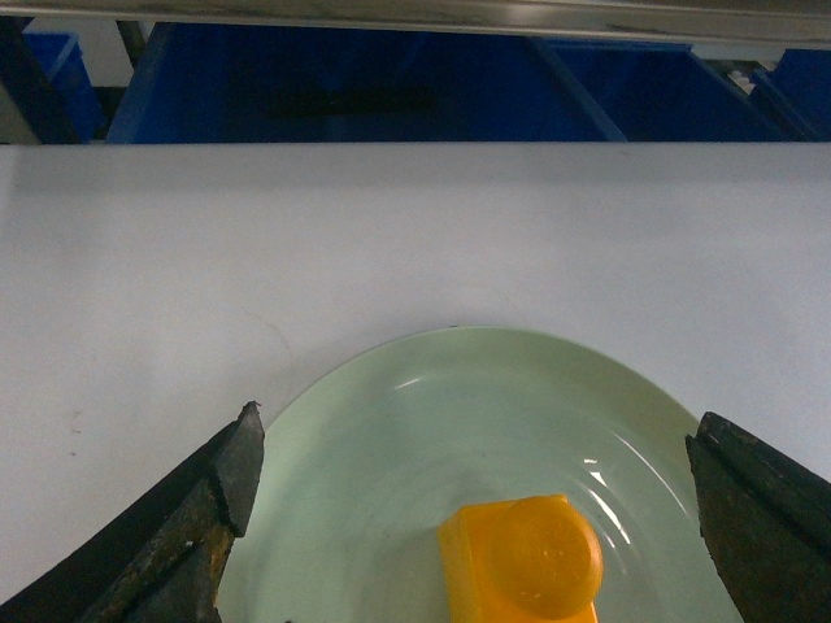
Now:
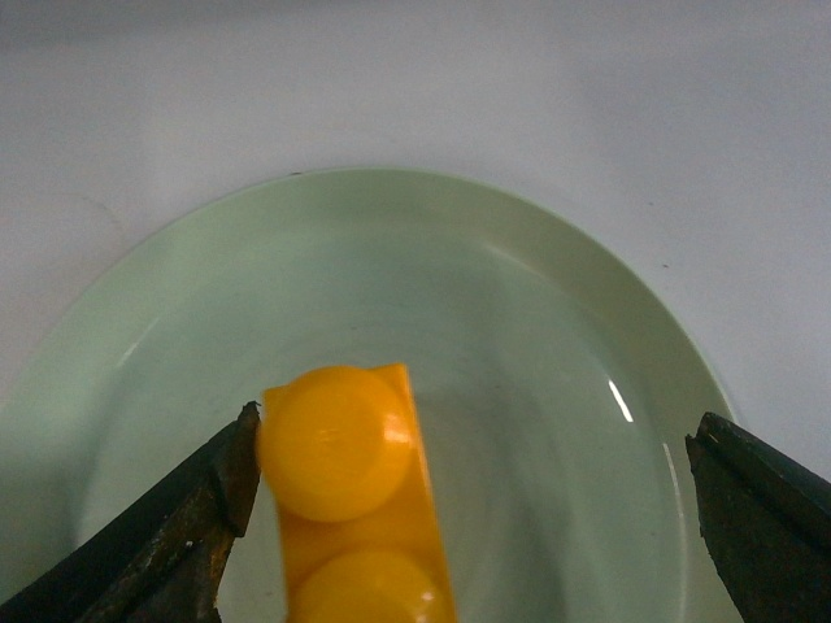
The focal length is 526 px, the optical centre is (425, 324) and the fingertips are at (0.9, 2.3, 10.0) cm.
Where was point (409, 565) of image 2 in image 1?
out of view
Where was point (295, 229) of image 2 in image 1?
[438, 371]
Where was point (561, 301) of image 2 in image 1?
[645, 445]
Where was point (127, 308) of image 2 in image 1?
[304, 425]
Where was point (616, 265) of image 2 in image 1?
[682, 411]
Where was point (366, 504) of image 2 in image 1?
[574, 607]
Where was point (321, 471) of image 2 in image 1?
[548, 579]
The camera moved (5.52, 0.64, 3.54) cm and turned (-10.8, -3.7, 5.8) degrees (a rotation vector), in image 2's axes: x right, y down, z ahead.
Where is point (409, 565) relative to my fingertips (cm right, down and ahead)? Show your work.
In image 1: out of view, so can't triangulate
Estimated depth ≈ 8.3 cm
Right of the camera = (x - centre x) × depth / focal length = (409 - 425) × 8.3 / 526 = -0.3 cm
Down from the camera = (y - centre y) × depth / focal length = (565 - 324) × 8.3 / 526 = 3.8 cm
From the fingertips = (right, down, depth) - fingertips = (-0.3, 3.8, 8.3) - (0.9, 2.3, 10.0) = (-1.2, 1.5, -1.7) cm
Would the fingertips close on that exact spot? yes
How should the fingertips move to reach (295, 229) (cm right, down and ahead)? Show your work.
In image 1: (438, 371)
Lens distortion: small
Without the rotation = (438, 371) rotated by (10.8, 3.7, -5.8) degrees = (472, 268)
Disparity in x = 472 - 295 = 177 px
Pixels from centre = 472 - 425 = 47 px
Depth = (focal length × move right - pixels from centre × move ahead) / disparity = (526 × 5.52 - 47 × 3.54) / 177 = (2903.52 - 166.38) / 177 = 2737.14 / 177 = 15.5 cm
Right of the camera = (x - centre x) × depth / focal length = (295 - 425) × 15.5 / 526 = -3.8 cm
Down from the camera = (y - centre y) × depth / focal length = (229 - 324) × 15.5 / 526 = -2.8 cm
From the fingertips = (right, down, depth) - fingertips = (-3.8, -2.8, 15.5) - (0.9, 2.3, 10.0) = (-4.7, -5.1, 5.5) cm
Would the fingertips close on that exact spot? no
